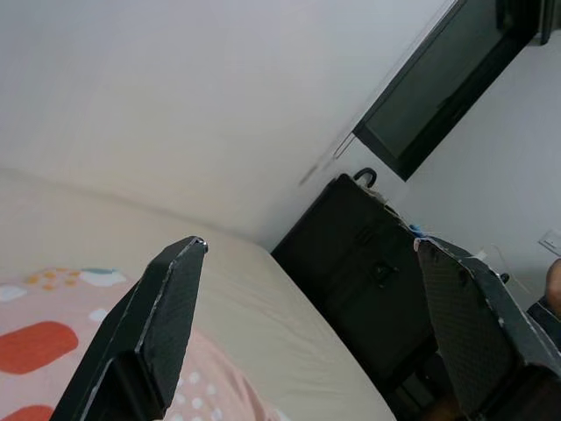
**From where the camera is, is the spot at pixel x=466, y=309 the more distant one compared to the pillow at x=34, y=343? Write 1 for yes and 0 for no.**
0

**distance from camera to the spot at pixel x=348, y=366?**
Close to 102.3 cm.

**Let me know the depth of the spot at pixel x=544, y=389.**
I'd say 6.3 cm.

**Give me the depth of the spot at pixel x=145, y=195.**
90.3 cm or so.

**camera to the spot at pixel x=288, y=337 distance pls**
It's about 93.2 cm away.

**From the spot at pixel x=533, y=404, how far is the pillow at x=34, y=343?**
About 36.8 cm, straight-line.

